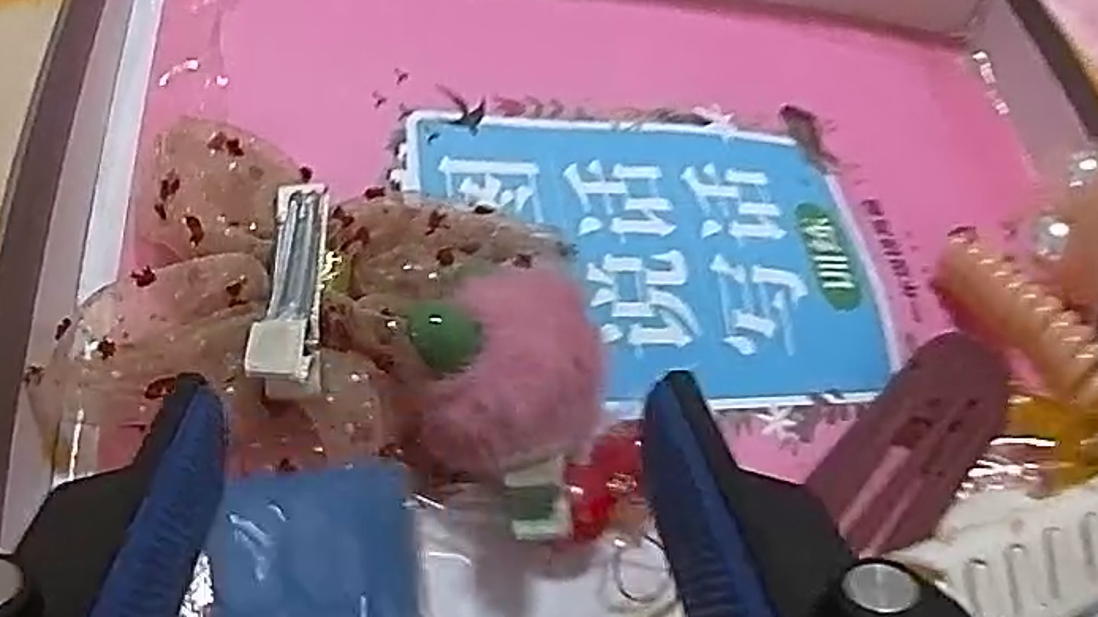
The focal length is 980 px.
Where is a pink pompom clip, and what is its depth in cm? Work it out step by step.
Pixel: (526, 359)
Opposite edges: (508, 477), (518, 267)
Span in pixels = sqrt((518 - 508)^2 + (477 - 267)^2) = 210 px
True span: about 3.8 cm
Distance = focal length * true span / span in pixels = 980 * 3.8 / 210 = 17.7 cm
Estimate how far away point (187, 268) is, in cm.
18.4
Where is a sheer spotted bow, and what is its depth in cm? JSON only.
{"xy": [241, 296], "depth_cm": 18.2}
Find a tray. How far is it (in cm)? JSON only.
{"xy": [51, 170], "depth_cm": 19.4}
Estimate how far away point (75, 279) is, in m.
0.20
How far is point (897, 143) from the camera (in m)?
0.28
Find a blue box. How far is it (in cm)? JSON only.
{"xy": [320, 605], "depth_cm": 13.5}
